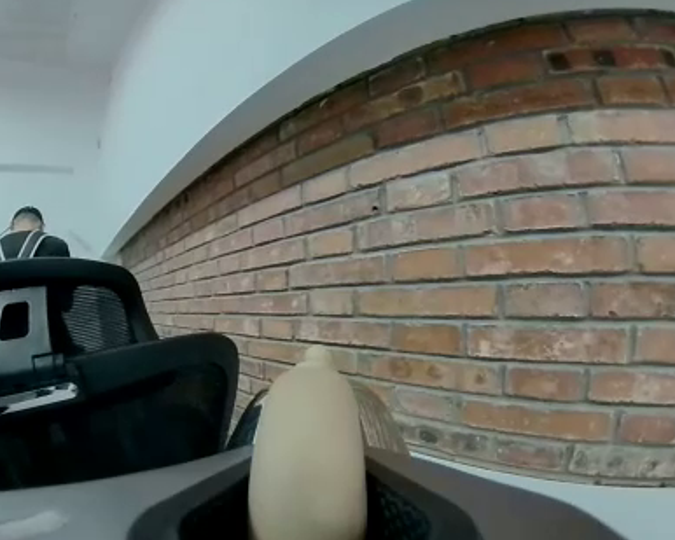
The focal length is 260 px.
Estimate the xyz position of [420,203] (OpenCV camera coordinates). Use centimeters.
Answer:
(13.5, -11.0, 43.0)

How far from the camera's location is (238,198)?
0.713m

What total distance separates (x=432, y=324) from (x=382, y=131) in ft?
1.145

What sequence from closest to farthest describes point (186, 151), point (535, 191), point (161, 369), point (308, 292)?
1. point (161, 369)
2. point (535, 191)
3. point (308, 292)
4. point (186, 151)

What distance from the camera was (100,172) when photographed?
1.534m

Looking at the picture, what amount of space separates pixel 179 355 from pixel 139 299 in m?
0.120

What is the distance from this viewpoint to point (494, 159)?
365mm

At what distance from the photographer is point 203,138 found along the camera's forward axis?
22.58 inches

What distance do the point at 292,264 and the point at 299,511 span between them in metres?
0.552

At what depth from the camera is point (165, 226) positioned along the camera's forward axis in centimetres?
104.4

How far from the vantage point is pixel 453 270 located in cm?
39.7

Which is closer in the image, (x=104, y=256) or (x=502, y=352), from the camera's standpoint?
(x=502, y=352)

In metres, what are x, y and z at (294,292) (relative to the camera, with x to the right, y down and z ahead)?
(-0.096, 0.050, 0.586)

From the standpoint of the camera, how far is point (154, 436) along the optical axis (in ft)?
0.856

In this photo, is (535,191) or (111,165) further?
(111,165)

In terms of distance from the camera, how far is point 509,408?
33.1cm

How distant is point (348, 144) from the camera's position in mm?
509

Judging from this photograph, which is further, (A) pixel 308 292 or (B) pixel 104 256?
(B) pixel 104 256

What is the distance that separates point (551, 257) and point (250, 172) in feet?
2.229

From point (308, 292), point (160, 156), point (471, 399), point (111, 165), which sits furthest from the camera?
point (111, 165)

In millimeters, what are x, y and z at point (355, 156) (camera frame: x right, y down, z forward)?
(36, -217, 500)

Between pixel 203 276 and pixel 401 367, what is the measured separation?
2.324ft

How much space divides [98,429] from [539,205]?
2.082ft
